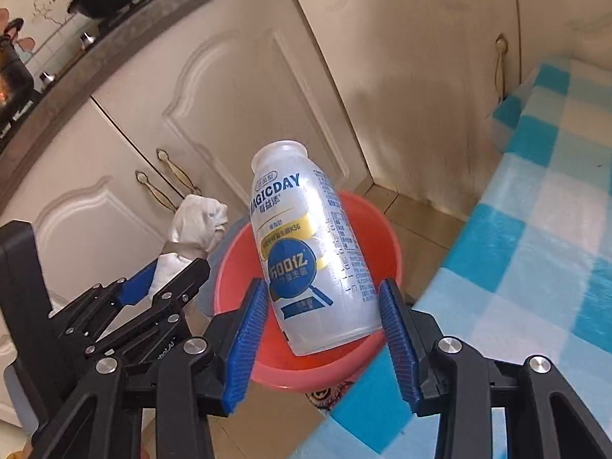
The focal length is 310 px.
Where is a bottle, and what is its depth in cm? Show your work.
Pixel: (312, 260)
Edges: (260, 259), (351, 229)
Apparent size = √((351 − 260)² + (259 − 229)²) = 96 px
True size ≈ 3.8 cm
Distance from the camera = focal length × true size ÷ apparent size = 310 × 3.8 ÷ 96 = 12.3 cm
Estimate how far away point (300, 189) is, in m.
0.126
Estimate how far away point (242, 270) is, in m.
0.366
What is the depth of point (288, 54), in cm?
56.9
